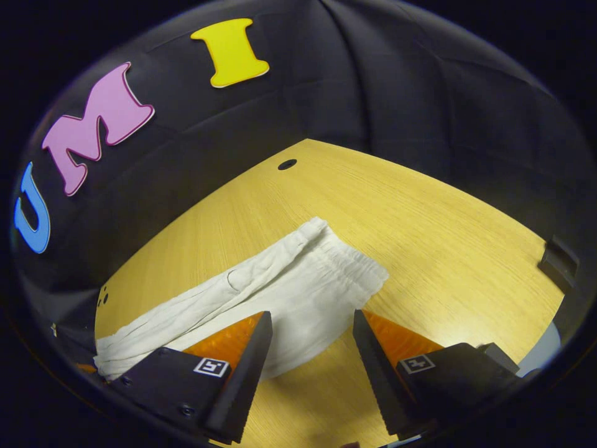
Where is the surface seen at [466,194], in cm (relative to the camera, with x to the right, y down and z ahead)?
(25.8, -5.5, 22.4)

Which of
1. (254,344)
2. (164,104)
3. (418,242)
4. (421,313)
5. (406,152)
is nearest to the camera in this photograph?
(254,344)

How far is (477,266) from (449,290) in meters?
0.049

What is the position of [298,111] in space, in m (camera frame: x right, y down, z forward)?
(-0.004, -0.427, 0.568)

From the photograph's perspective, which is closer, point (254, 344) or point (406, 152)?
point (254, 344)

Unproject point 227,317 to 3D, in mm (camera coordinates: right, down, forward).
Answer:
(-92, 134, 218)

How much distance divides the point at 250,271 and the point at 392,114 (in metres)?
0.600

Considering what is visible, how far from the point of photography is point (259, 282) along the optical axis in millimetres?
241

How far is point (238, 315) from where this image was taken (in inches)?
8.53

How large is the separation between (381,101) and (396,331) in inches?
24.94

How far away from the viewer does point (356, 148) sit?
63.1 cm

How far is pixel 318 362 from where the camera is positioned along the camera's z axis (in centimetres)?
15.0

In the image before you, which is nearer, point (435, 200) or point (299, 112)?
point (435, 200)

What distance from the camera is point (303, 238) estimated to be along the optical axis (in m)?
0.266

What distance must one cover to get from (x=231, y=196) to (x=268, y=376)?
471mm

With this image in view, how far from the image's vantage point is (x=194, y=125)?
1.403 feet

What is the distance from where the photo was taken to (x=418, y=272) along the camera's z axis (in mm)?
182

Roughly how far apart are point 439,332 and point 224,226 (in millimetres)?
421

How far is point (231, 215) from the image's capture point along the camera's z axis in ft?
1.412

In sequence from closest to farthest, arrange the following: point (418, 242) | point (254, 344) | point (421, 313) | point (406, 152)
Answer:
point (254, 344)
point (421, 313)
point (418, 242)
point (406, 152)

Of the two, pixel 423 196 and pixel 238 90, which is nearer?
pixel 423 196

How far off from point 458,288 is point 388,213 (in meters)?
0.153

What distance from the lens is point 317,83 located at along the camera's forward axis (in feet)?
1.652
